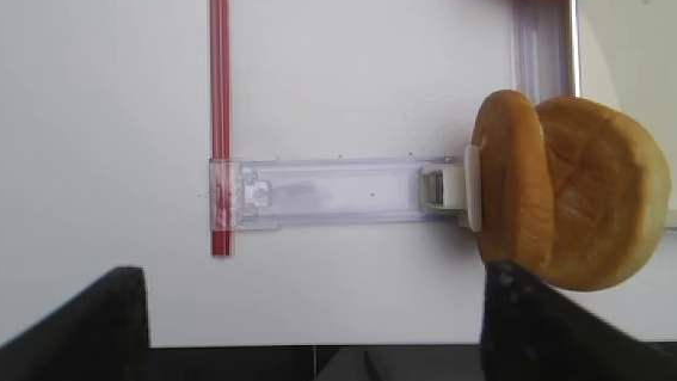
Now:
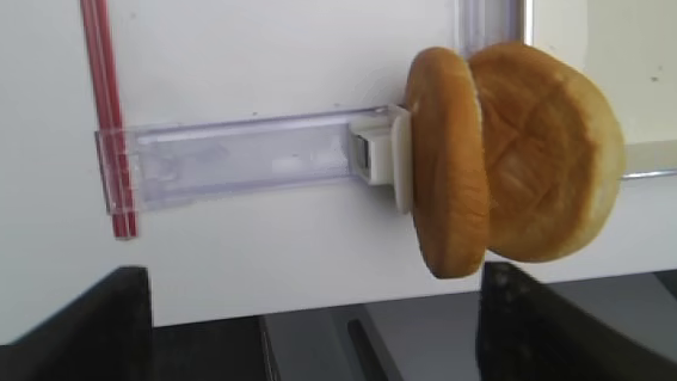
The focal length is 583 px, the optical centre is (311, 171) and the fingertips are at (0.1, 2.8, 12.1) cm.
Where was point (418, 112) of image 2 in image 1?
[486, 146]
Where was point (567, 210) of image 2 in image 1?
[622, 231]
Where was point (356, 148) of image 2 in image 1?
[428, 188]
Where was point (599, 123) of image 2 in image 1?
[644, 148]
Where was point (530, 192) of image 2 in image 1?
[588, 220]
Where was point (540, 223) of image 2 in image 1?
[598, 248]
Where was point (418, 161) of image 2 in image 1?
[486, 190]
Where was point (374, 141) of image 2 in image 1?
[447, 171]
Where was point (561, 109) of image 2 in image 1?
[611, 140]
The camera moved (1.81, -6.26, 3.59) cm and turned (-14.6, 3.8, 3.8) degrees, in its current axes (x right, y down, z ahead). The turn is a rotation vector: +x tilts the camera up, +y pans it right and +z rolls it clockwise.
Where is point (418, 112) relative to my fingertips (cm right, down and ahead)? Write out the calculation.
Same point in image 1: (486, 146)
Lens distortion: small
Corrected for the turn = (486, 146) rotated by (14.6, -3.8, -3.8) degrees = (444, -17)
Shift in y = -17 − 112 = -129 px
Pixels from centre = -17 − 171 = -188 px
Depth = (focal length × move down − pixels from centre × move ahead) / shift = (583 × (-6.26) − (-188) × 3.59) / (-129) = (-3649.58 − (-674.92)) / (-129) = -2974.66 / (-129) = 23.1 cm
Right of the camera = (x − centre x) × depth / focal length = (418 − 311) × 23.1 / 583 = 4.2 cm
Down from the camera = (y − centre y) × depth / focal length = (112 − 171) × 23.1 / 583 = -2.3 cm
From the fingertips = (right, down, depth) − fingertips = (4.2, -2.3, 23.1) − (0.1, 2.8, 12.1) = (4.1, -5.1, 11.0) cm
Would closing now pinch that exact spot? no
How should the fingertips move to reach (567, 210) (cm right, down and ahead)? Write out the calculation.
Same point in image 1: (622, 231)
Lens distortion: small
Corrected for the turn = (622, 231) rotated by (14.6, -3.8, -3.8) degrees = (575, 63)
Shift in y = 63 − 210 = -147 px
Pixels from centre = 63 − 171 = -108 px
Depth = (focal length × move down − pixels from centre × move ahead) / shift = (583 × (-6.26) − (-108) × 3.59) / (-147) = (-3649.58 − (-387.72)) / (-147) = -3261.86 / (-147) = 22.2 cm
Right of the camera = (x − centre x) × depth / focal length = (567 − 311) × 22.2 / 583 = 9.7 cm
Down from the camera = (y − centre y) × depth / focal length = (210 − 171) × 22.2 / 583 = 1.5 cm
From the fingertips = (right, down, depth) − fingertips = (9.7, 1.5, 22.2) − (0.1, 2.8, 12.1) = (9.6, -1.3, 10.1) cm
Would closing now pinch that exact spot? no
